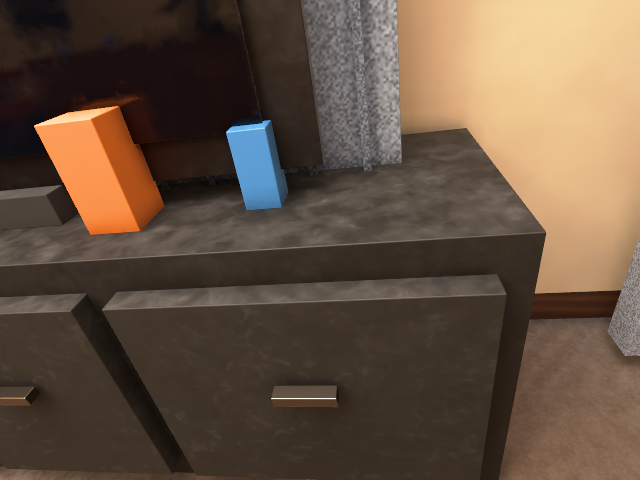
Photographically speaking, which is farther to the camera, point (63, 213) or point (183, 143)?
point (63, 213)

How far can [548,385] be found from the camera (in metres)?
0.93

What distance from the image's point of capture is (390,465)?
0.69m

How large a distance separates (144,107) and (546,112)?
2.550 feet

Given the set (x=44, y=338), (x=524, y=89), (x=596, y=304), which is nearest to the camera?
(x=44, y=338)

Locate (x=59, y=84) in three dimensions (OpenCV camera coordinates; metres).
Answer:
(-0.388, -0.232, 0.575)

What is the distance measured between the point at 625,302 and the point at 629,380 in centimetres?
18.8

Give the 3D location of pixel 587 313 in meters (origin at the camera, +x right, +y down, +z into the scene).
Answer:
(0.745, 0.205, 1.074)

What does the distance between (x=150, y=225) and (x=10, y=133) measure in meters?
0.27

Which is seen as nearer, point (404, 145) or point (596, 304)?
point (404, 145)

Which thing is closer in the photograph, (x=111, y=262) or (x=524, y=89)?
(x=111, y=262)

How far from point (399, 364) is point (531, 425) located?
516 mm

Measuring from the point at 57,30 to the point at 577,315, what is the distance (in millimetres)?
1316

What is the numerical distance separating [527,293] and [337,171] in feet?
1.24

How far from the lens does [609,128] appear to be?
0.81m

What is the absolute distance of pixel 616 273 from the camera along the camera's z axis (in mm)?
997

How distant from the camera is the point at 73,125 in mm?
531

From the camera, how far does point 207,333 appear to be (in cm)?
55.7

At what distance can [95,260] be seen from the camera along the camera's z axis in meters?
0.56

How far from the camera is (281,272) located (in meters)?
0.54

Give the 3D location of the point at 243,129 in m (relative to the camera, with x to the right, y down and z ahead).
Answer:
(-0.111, -0.160, 0.559)

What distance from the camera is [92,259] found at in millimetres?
560

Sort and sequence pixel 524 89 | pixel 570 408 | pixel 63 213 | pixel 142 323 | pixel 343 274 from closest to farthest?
pixel 343 274, pixel 142 323, pixel 63 213, pixel 524 89, pixel 570 408
